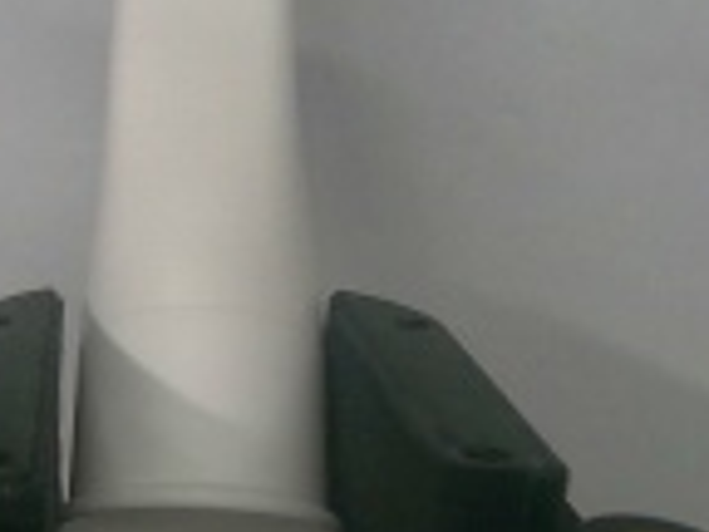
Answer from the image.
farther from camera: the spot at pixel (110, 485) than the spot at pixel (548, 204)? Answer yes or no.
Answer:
No
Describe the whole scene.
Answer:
A smooth white cylindrical object extends from the bottom of the view to the top, between two dark gripper fingers. Behind it is a plain grey surface with soft shadows.
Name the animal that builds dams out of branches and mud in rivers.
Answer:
The beaver
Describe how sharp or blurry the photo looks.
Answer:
The photo is soft and blurry, with little fine detail.
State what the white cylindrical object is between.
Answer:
It is between the two dark gripper fingers.
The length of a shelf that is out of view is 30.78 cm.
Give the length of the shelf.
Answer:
The shelf is 30.78 cm long.
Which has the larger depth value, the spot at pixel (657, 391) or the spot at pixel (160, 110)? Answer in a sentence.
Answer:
The farther one is the spot at pixel (657, 391).
